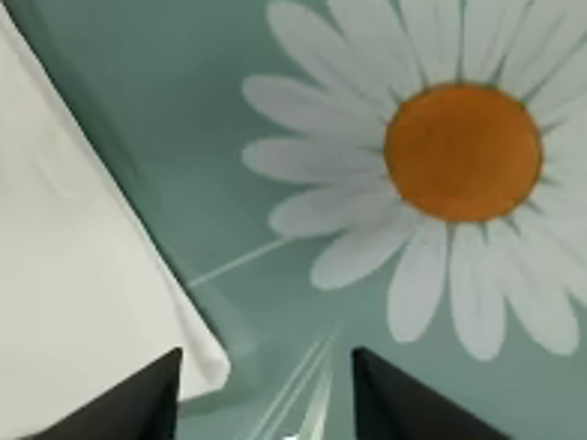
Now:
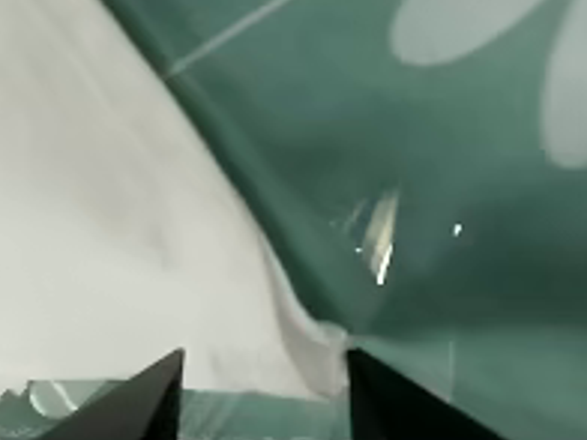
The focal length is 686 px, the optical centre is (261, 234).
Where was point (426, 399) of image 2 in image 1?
on the gripper
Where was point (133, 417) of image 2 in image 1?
on the gripper
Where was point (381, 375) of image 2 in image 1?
on the gripper
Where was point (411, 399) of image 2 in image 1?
on the gripper
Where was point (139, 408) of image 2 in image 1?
on the gripper
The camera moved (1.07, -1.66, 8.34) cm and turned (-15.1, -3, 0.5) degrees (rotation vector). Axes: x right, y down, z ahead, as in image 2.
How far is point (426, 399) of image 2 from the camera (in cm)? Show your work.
Same point in image 1: it moves with the camera, so can't triangulate
Depth ≈ 15.5 cm
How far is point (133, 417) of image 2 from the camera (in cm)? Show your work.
Same point in image 1: it moves with the camera, so can't triangulate
Depth ≈ 14.5 cm
